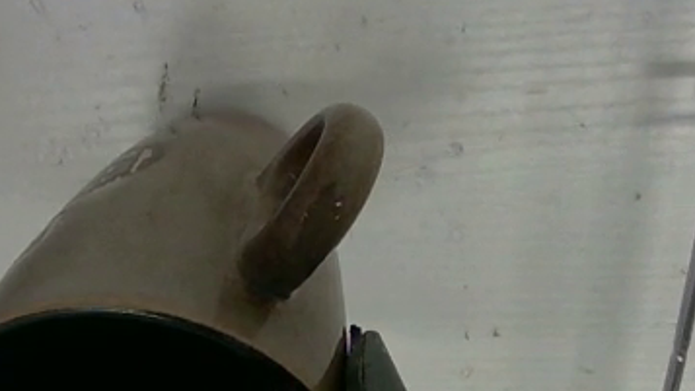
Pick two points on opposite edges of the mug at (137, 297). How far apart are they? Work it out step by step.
Real span ≈ 5.7 cm
Endpoints: (0, 282), (345, 322)
Span in the image = √((345 − 0)² + (322 − 282)²) = 347 px
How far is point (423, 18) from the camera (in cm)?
16.7
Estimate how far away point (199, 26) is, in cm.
16.9
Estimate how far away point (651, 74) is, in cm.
17.2
